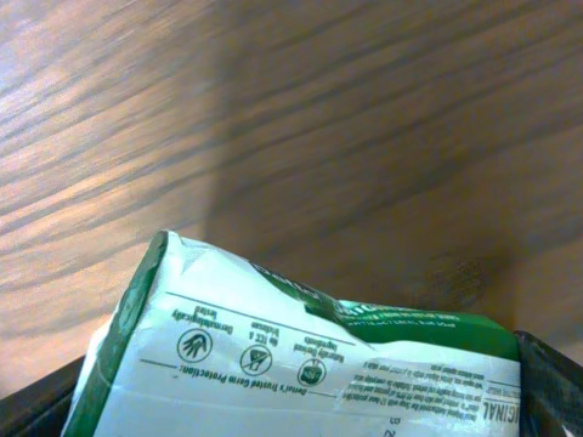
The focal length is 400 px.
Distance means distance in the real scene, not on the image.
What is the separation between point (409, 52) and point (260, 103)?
3.8cm

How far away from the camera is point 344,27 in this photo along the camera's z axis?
0.089 metres

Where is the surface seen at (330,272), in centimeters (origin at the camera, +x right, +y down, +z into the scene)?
(1.1, 1.4, 10.4)

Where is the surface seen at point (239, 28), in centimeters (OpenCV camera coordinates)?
(-1.2, -4.6, 9.7)

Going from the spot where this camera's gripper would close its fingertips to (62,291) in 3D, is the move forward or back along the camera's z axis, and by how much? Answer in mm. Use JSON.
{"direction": "forward", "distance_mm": 40}

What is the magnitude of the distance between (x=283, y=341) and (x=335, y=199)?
45mm

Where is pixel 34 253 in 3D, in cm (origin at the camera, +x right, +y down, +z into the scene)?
(-8.3, 1.1, 13.5)

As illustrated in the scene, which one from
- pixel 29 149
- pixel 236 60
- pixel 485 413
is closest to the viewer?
pixel 485 413

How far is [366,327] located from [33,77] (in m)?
0.117

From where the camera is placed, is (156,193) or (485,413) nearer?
(485,413)

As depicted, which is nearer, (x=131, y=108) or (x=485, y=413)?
(x=485, y=413)

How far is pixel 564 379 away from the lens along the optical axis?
2.49 inches

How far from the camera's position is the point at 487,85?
0.271 ft

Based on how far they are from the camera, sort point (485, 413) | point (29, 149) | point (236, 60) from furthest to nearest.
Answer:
point (29, 149)
point (236, 60)
point (485, 413)

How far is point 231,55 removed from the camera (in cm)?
9.9

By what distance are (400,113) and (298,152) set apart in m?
0.027

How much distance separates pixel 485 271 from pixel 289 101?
0.208 ft

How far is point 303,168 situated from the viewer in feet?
0.329

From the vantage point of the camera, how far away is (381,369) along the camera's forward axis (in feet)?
0.217

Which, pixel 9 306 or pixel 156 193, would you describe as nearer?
pixel 156 193

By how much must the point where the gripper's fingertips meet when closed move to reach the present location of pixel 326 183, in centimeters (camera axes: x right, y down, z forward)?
(0.0, -4.3, 0.5)

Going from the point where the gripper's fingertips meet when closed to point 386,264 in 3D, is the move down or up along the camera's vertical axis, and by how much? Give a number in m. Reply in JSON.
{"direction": "up", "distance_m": 0.023}

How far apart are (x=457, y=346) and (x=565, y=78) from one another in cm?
6.0

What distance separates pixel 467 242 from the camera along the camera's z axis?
0.092m

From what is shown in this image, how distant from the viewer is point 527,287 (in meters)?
0.089

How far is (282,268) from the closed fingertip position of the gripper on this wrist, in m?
0.027

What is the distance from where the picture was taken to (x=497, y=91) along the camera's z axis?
8.2 cm
